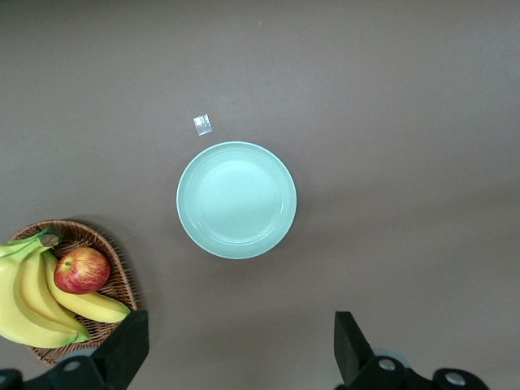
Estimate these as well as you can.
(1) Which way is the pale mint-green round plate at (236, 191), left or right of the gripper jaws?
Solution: left
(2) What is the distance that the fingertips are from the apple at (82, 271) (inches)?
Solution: 16.5 in
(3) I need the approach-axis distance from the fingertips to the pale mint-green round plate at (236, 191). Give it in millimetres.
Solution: 381 mm
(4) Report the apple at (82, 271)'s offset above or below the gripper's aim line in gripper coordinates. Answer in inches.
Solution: down: 3.1 in
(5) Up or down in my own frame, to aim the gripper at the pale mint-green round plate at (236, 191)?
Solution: up
